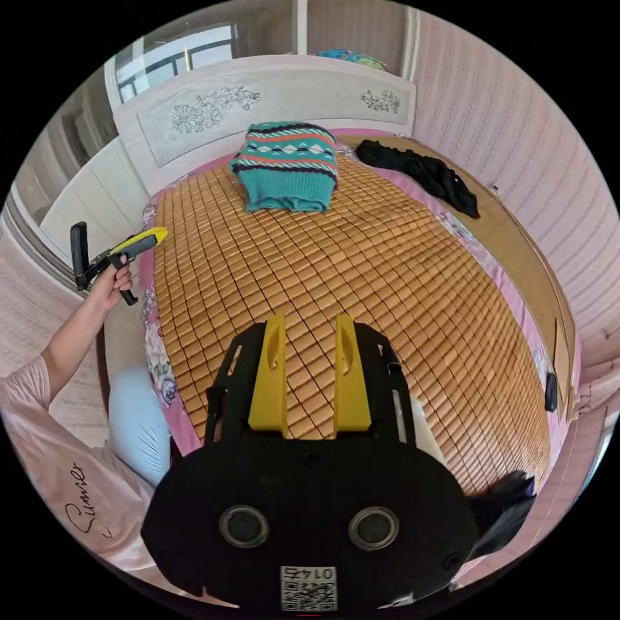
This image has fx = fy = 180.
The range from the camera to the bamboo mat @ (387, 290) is 383 mm.
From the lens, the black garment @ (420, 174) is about 546 mm away.
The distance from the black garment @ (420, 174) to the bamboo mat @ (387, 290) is 642 mm.
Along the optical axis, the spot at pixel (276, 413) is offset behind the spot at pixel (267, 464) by 20 mm.
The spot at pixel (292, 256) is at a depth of 406 mm.
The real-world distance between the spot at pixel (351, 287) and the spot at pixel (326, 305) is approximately 71 mm.
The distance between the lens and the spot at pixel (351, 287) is 382 mm.
